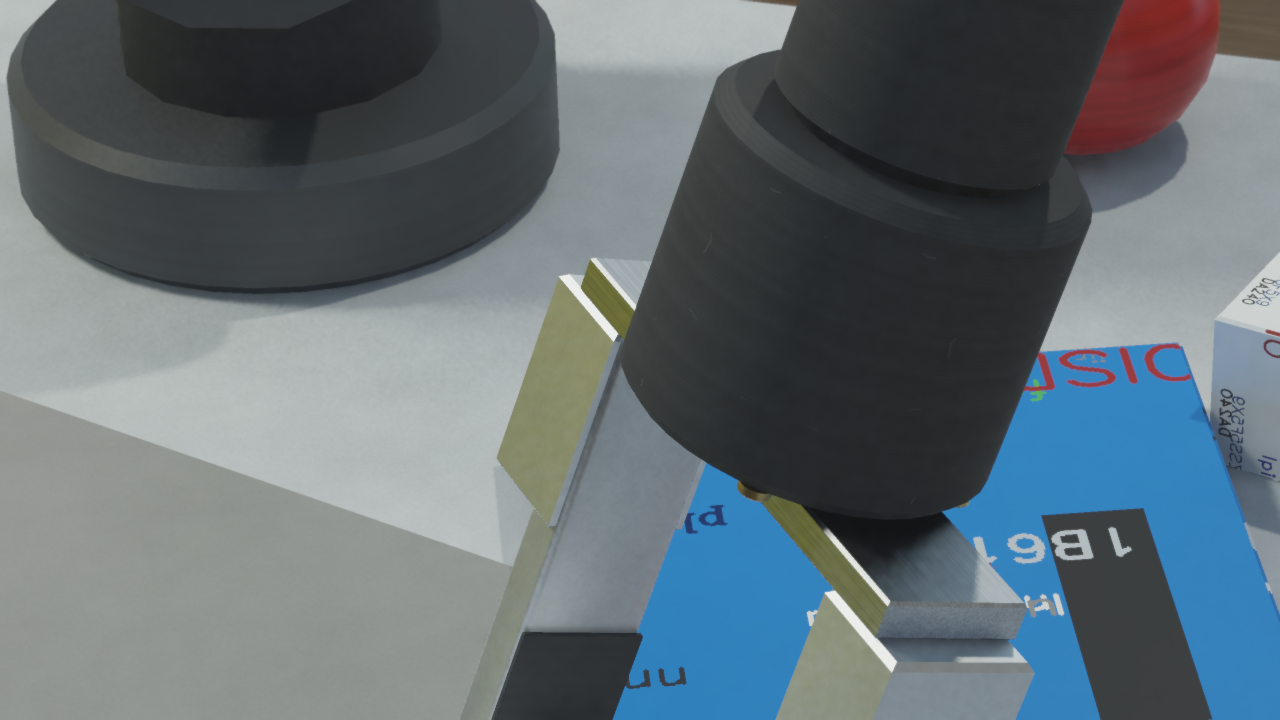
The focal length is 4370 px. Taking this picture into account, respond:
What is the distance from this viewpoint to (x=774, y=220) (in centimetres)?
58.2

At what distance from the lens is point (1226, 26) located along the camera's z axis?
2.92 meters

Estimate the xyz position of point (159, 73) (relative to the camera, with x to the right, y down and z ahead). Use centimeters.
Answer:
(-11.7, -7.0, 106.8)

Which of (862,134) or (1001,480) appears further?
(1001,480)

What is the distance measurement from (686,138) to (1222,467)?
22.0cm

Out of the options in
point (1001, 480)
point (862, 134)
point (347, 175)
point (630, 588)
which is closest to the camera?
point (862, 134)

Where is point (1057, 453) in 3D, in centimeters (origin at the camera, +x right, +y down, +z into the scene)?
(9.1, 2.0, 95.8)

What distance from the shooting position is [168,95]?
3.510ft

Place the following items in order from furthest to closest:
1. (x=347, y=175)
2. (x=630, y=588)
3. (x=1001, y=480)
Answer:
(x=347, y=175) → (x=1001, y=480) → (x=630, y=588)

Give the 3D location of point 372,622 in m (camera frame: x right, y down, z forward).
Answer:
(-0.057, 0.056, 0.936)

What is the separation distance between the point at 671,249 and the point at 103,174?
0.47 meters

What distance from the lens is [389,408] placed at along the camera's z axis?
1.01 metres

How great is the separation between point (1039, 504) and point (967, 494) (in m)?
0.34

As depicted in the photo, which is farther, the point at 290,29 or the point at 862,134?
the point at 290,29

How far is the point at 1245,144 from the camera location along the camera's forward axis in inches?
43.69

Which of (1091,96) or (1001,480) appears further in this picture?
(1091,96)

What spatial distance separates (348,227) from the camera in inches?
41.31

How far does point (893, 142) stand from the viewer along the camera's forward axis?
57.9 centimetres

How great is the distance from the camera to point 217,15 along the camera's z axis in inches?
40.56

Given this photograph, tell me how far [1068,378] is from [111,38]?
271mm

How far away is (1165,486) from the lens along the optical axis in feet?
3.10

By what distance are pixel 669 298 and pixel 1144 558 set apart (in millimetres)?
343

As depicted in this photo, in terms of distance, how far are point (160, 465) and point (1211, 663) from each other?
250mm
